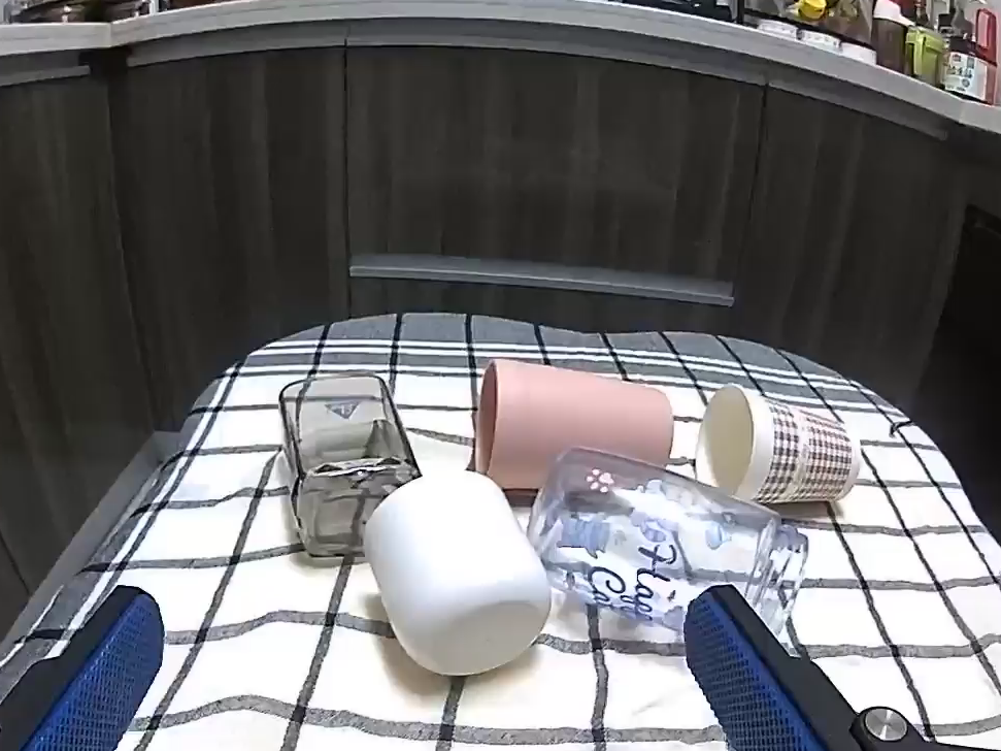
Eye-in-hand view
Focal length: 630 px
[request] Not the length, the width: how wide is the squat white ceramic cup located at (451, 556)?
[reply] In reality, the squat white ceramic cup located at (451, 556) is 63 millimeters wide.
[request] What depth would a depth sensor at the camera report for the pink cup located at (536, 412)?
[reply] The camera's distance to the pink cup located at (536, 412) comes out to 334 millimeters.
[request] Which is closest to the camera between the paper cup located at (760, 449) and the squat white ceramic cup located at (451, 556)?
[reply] Of the paper cup located at (760, 449) and the squat white ceramic cup located at (451, 556), the one in front from the camera's view is the squat white ceramic cup.
